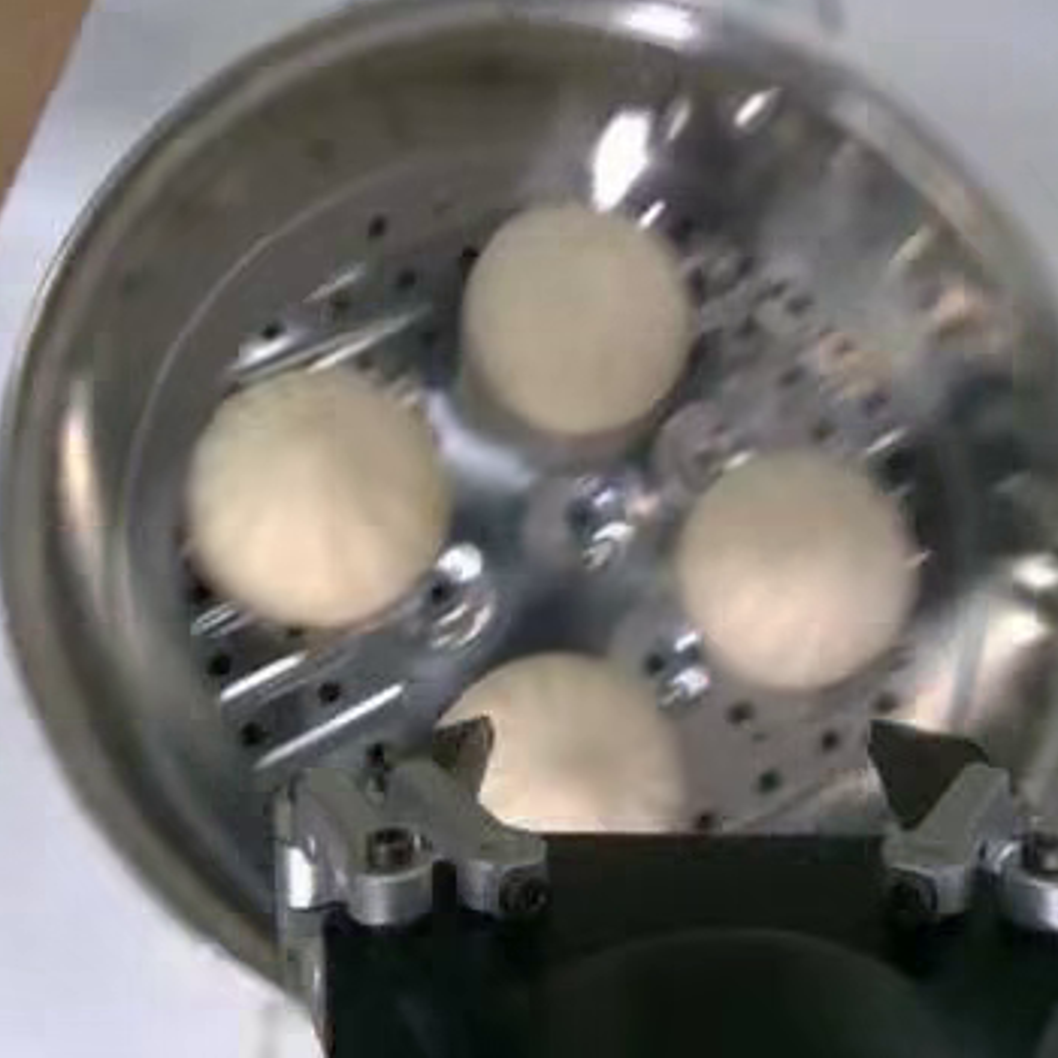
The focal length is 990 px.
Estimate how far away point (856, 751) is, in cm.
32.2
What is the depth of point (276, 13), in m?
0.532
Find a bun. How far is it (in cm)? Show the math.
Pixel: (572, 321)
Opposite edges: (471, 269), (680, 374)
Size in pixels = √((680 − 471)² + (374 − 269)²) = 234 px
Actual size ≈ 7.4 cm
Depth = focal length × actual size ÷ size in pixels = 990 × 7.4 ÷ 234 = 31.3 cm
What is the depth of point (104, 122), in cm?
49.8
